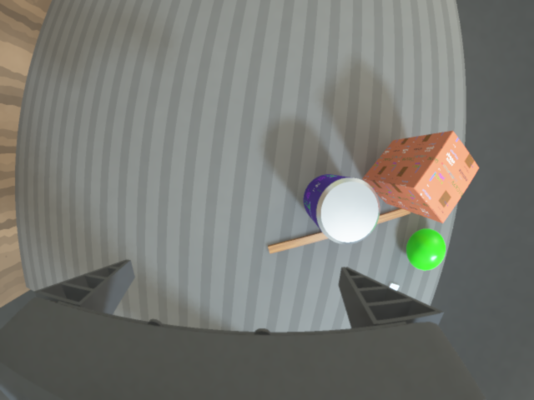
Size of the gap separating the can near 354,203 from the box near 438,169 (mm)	25
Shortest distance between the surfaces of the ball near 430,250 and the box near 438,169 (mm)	63
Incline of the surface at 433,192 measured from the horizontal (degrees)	0
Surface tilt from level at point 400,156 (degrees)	90
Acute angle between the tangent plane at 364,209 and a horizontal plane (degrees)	0
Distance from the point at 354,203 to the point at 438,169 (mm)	99
